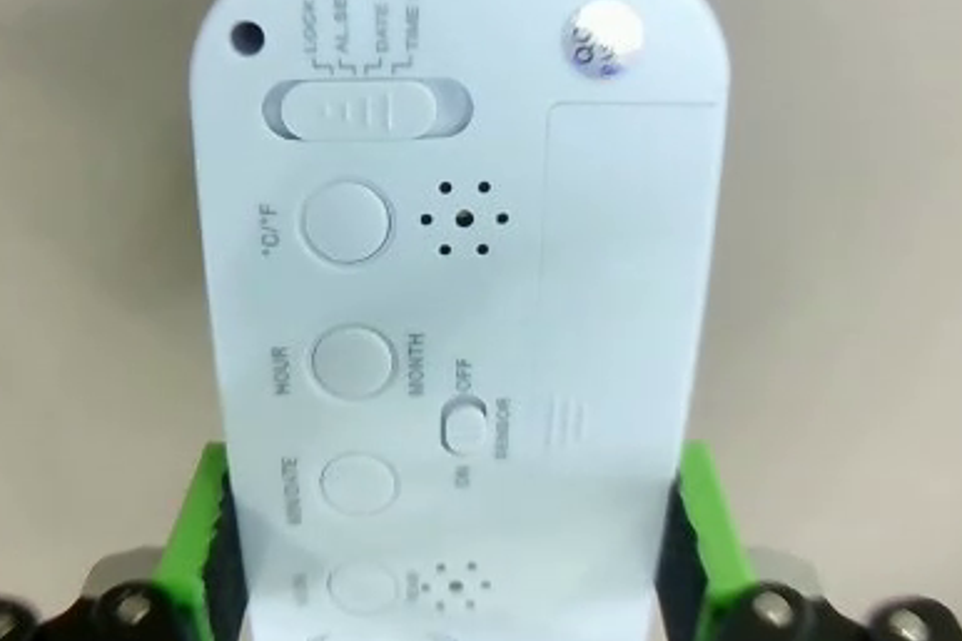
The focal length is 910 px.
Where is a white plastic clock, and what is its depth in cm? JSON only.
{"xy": [459, 123], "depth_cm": 10.6}
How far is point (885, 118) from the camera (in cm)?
20.9
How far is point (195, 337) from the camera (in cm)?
21.8
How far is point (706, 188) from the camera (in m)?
0.108
